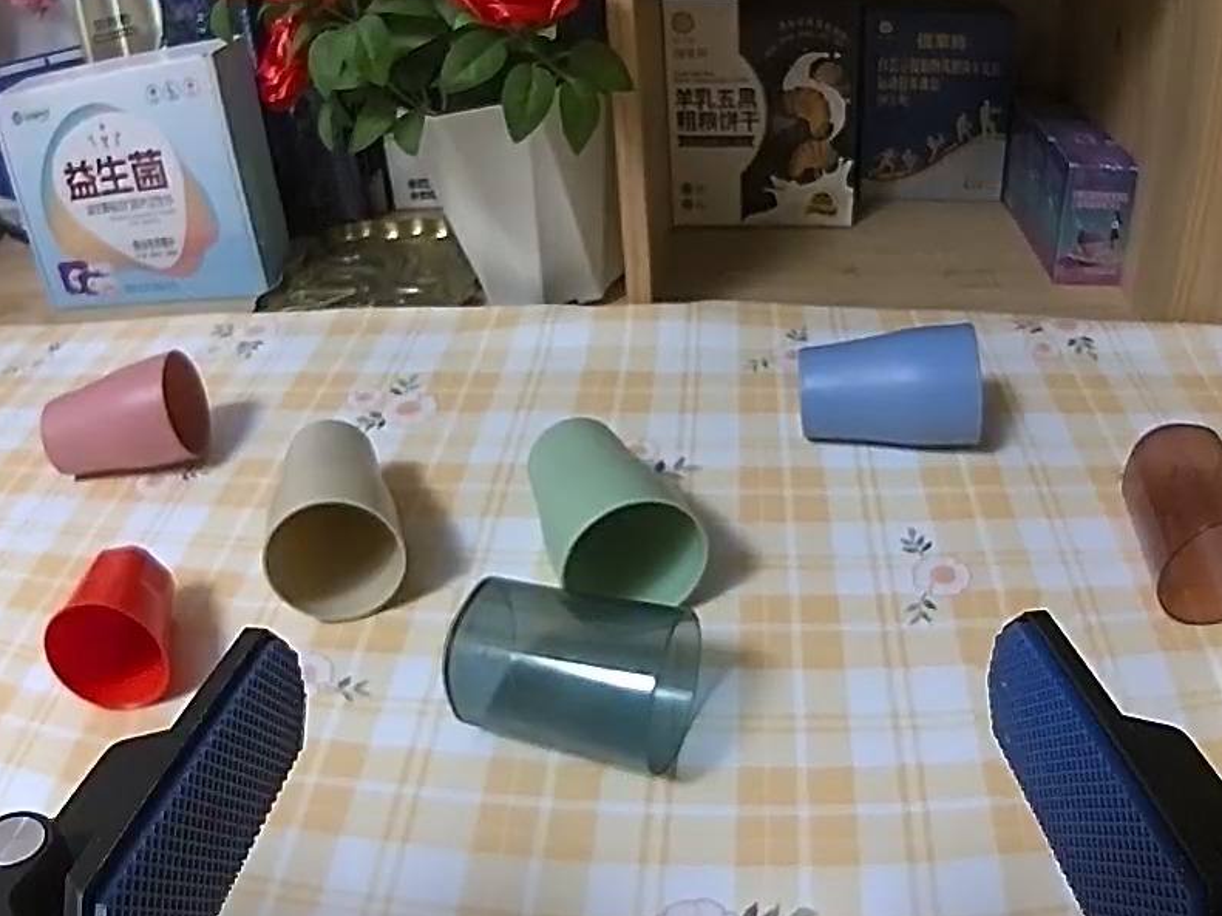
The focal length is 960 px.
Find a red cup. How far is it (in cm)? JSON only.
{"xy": [108, 644], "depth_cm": 42.1}
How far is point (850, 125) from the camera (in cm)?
82.6
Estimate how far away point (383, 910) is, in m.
0.323
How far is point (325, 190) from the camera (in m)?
0.923
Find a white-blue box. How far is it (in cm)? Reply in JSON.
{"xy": [142, 176], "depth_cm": 77.6}
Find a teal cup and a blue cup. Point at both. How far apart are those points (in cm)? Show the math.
Teal cup: pixel (597, 678), depth ≈ 35.0 cm
Blue cup: pixel (906, 386), depth ≈ 52.1 cm
Offset in the image plane ≈ 19.9 cm
Depth offset = 52.1 − 35.0 = 17.1 cm
Total distance = √(offset in the image plane² + depth offset²) = √(19.9² + 17.1²) = 26.2 cm
